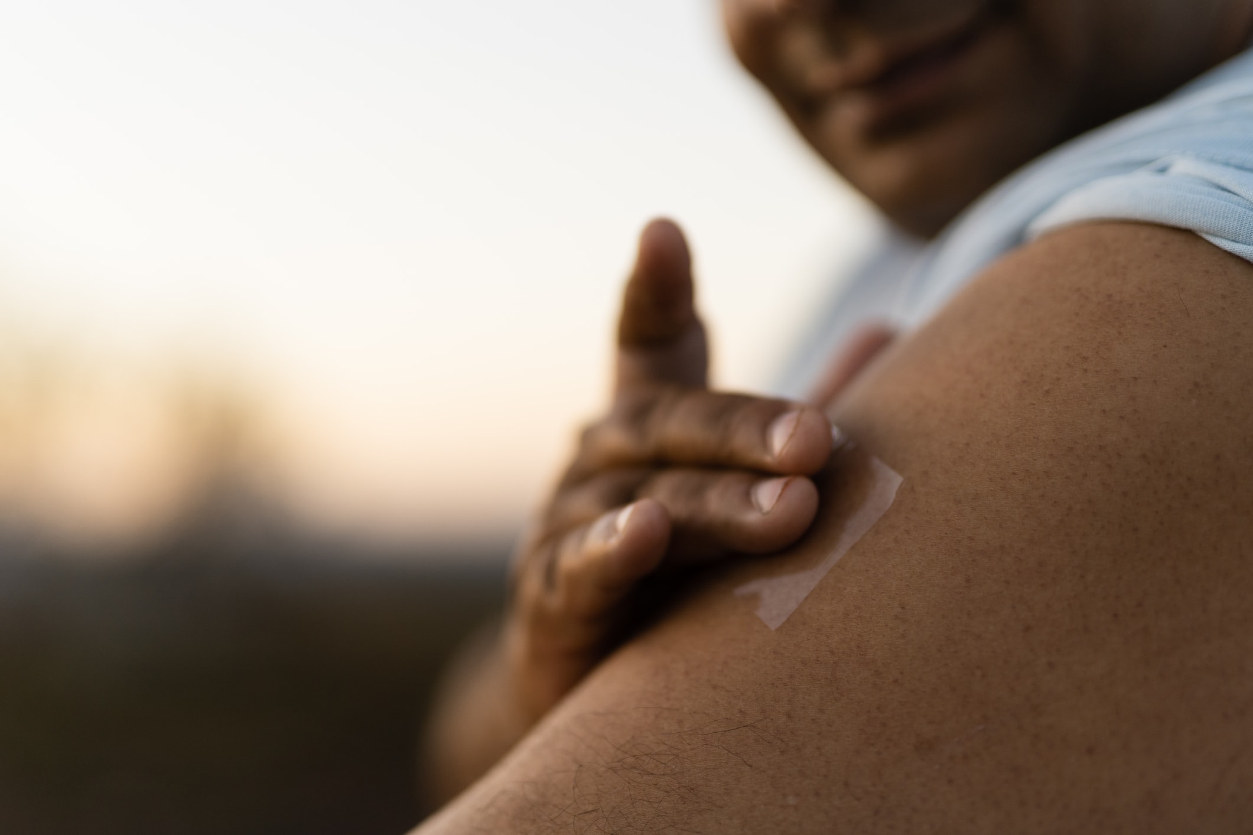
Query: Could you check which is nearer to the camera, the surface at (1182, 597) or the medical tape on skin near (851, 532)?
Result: The surface at (1182, 597).
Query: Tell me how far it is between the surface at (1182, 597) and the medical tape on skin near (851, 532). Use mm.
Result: About 67 millimetres.
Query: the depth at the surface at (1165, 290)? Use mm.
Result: About 216 millimetres.
